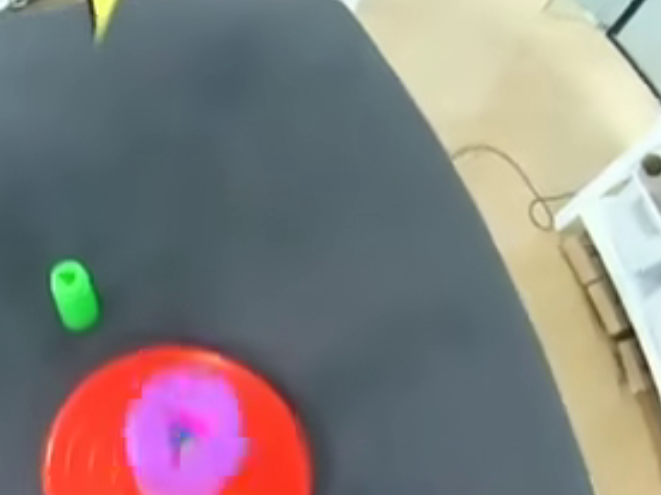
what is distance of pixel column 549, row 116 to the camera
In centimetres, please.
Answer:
193.7 cm.
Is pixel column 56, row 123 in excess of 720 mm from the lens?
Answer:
No.
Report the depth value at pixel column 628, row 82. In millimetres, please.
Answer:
2502 mm.
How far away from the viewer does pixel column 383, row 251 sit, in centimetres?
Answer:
42.5 cm.
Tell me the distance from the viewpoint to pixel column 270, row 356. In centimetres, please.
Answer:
35.0 cm.
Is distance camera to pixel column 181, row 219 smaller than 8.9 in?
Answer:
No.
